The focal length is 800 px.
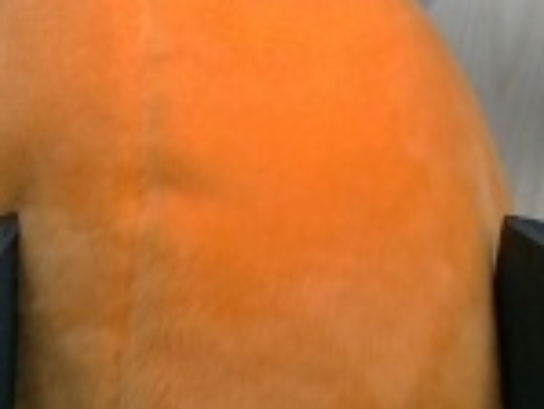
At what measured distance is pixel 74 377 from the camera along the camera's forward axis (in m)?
0.073

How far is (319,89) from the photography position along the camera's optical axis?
0.085m

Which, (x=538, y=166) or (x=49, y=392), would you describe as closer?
(x=49, y=392)

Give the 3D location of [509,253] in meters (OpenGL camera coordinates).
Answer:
(0.027, -0.006, -0.093)

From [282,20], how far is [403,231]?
0.086 feet

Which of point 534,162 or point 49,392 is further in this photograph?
point 534,162

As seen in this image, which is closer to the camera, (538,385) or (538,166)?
(538,385)

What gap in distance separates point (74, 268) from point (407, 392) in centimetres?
3.5

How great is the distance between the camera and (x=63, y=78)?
0.081 metres

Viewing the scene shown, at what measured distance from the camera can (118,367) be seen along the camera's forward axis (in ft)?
0.236

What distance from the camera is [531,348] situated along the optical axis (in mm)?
88

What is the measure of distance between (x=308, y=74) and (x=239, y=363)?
32mm

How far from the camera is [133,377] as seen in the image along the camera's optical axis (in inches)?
2.83

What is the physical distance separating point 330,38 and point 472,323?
0.115 ft

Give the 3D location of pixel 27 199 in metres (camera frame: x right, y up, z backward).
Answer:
(-0.026, 0.001, -0.081)

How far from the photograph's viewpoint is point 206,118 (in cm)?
7.9

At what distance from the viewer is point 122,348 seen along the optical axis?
72 millimetres

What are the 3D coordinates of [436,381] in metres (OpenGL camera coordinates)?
(0.017, -0.018, -0.083)

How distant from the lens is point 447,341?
0.085 m

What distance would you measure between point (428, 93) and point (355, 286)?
0.028 meters
